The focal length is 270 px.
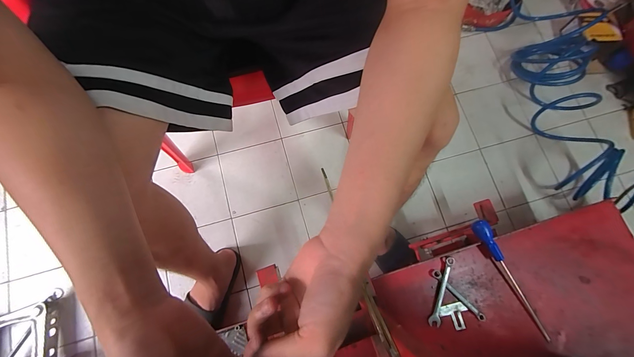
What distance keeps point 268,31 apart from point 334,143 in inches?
19.54

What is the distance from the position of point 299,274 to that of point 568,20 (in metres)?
1.24

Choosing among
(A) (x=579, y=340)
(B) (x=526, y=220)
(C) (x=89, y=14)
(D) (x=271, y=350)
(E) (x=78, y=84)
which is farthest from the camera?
(B) (x=526, y=220)

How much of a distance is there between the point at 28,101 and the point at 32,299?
2.534ft

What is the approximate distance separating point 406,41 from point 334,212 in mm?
166

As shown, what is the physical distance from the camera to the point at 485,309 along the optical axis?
0.56 meters

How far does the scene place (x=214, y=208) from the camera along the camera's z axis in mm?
776

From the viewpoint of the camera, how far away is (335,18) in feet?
1.13

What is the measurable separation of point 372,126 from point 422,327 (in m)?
0.49

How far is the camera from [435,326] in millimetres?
548

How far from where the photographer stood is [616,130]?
2.779 feet

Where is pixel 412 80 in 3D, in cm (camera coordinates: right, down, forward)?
(8.4, -8.7, 23.7)

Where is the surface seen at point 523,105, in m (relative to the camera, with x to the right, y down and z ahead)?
(0.663, -0.236, 0.858)

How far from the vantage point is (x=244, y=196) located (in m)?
0.79

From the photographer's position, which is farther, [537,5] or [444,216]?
[537,5]

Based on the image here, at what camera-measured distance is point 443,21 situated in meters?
0.23

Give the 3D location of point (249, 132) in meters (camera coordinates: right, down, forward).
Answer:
(-0.209, -0.144, 0.829)

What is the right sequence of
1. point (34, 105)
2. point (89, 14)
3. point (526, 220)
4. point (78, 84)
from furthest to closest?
point (526, 220), point (89, 14), point (78, 84), point (34, 105)

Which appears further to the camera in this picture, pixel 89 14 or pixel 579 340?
pixel 579 340

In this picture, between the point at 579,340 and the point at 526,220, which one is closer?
the point at 579,340

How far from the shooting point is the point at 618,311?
564mm

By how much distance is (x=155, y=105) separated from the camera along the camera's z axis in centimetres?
33.9

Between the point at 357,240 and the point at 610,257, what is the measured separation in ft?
2.32
